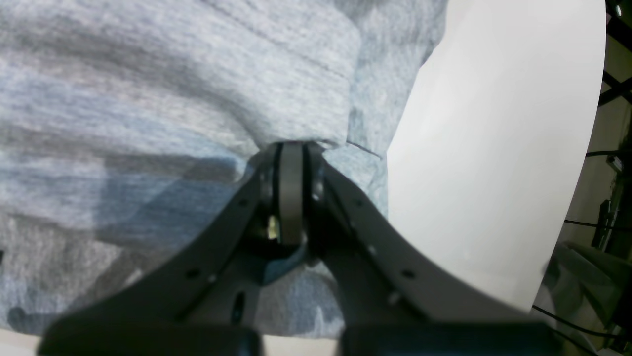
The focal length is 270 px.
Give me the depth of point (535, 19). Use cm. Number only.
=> 20.6
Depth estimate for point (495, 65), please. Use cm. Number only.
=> 19.7
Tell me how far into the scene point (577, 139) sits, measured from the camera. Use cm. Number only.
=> 24.5
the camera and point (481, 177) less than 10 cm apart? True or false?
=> False.
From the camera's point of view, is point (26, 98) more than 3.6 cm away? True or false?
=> True.
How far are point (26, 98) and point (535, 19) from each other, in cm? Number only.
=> 30.6
